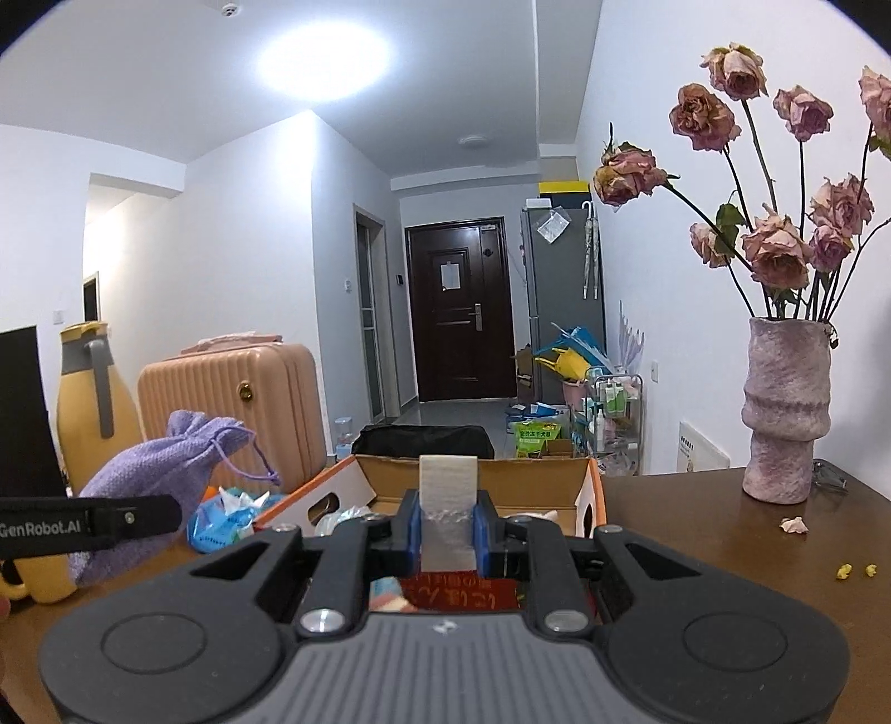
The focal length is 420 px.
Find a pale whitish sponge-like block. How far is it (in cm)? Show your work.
Pixel: (449, 510)
Edges: (448, 455), (448, 572)
Apparent size = 572 - 455 = 117 px
Physical size ~ 3.7 cm
Depth = focal length * physical size / apparent size = 420 * 3.7 / 117 = 13.3 cm
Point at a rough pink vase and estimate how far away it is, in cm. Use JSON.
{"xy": [786, 412], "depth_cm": 38.5}
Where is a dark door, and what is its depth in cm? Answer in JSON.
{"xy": [460, 312], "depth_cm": 484.4}
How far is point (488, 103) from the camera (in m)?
2.688
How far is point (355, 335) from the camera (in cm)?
348.7
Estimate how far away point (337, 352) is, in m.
3.120
